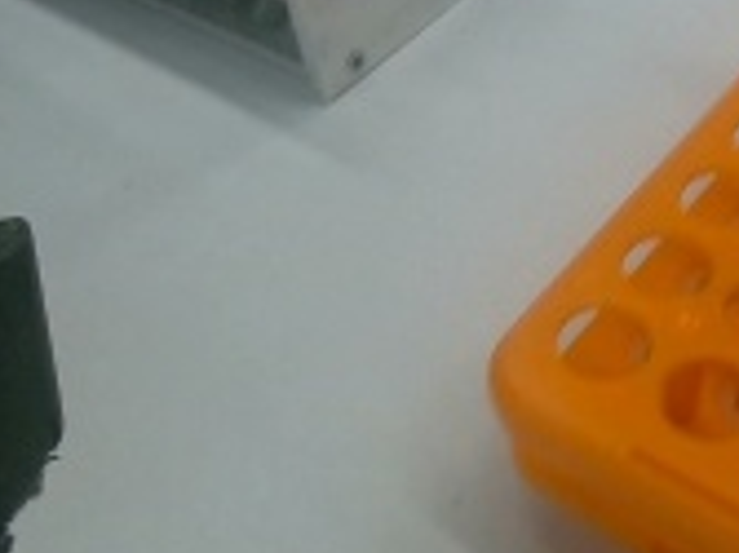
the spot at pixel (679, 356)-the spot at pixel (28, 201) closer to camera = The spot at pixel (679, 356).
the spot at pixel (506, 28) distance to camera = 33.0 centimeters.
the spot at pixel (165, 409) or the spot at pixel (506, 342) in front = The spot at pixel (506, 342).
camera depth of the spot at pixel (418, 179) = 28.8 centimeters.
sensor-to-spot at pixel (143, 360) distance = 26.1 centimeters.
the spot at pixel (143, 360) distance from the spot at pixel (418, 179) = 9.4 centimeters.
